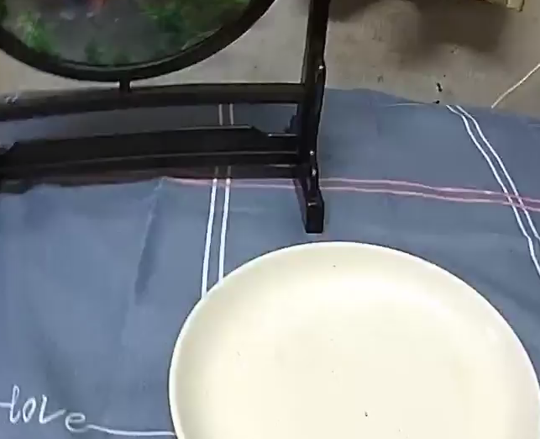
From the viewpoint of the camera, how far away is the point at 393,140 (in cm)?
58.1

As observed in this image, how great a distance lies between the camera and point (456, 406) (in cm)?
32.9

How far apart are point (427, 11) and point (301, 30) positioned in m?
0.279

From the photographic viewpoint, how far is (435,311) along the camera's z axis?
383mm

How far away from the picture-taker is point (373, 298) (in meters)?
0.395

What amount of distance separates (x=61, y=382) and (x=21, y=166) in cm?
25.1

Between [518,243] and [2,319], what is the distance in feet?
1.530

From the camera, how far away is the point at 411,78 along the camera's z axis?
3.731 feet

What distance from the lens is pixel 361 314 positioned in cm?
38.7

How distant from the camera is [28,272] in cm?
41.1

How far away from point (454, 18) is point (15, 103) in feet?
3.051

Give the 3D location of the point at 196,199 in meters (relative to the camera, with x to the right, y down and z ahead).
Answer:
(-0.071, -0.020, 0.499)

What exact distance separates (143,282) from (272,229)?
132 mm

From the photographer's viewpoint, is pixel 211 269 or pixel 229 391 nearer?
pixel 229 391

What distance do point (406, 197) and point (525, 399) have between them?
244 millimetres

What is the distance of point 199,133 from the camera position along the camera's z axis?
487 millimetres

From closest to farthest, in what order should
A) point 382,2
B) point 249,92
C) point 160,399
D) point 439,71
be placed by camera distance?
1. point 160,399
2. point 249,92
3. point 382,2
4. point 439,71

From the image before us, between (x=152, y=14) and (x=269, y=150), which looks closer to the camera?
(x=152, y=14)

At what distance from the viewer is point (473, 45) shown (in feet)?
3.493

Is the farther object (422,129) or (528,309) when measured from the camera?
(422,129)

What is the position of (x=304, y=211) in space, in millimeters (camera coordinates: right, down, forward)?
(32, -8, 478)

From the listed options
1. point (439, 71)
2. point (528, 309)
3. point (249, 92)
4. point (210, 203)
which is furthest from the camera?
point (439, 71)

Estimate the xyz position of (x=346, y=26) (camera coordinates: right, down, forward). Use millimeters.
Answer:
(165, -426, 1067)
